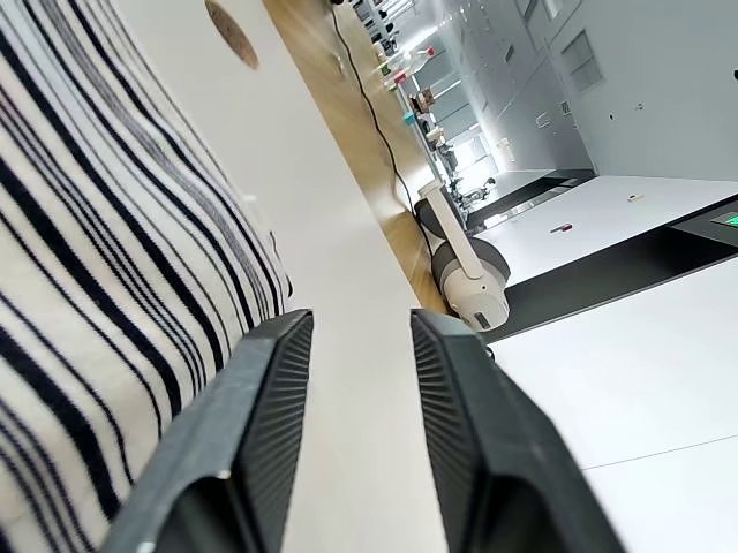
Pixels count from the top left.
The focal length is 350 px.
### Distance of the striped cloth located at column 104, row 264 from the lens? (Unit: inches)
Approx. 3.8 inches.

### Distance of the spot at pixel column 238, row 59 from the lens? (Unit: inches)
Approx. 9.5 inches.

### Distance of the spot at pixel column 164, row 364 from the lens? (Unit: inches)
Approx. 3.9 inches.

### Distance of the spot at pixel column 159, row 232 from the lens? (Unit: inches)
Approx. 4.5 inches.

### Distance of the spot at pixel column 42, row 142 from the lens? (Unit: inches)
Approx. 3.6 inches.

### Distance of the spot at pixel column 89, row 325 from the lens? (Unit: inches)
Approx. 3.4 inches.

